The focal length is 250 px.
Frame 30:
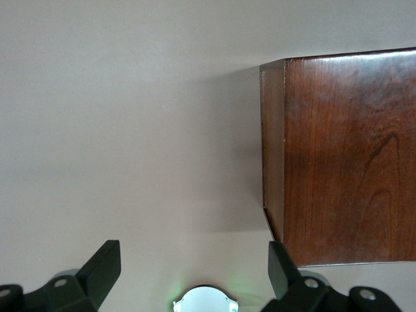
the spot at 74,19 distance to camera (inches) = 20.6
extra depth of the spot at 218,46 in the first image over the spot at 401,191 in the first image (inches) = 5.5
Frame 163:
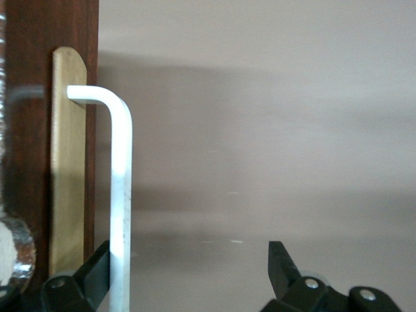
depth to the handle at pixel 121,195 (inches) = 5.0
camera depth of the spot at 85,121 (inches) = 5.9
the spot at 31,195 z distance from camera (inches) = 4.5
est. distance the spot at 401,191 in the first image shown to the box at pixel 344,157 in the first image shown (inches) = 4.4
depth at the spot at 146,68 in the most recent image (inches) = 11.2
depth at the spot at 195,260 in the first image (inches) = 27.2
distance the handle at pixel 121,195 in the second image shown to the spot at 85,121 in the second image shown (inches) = 2.1
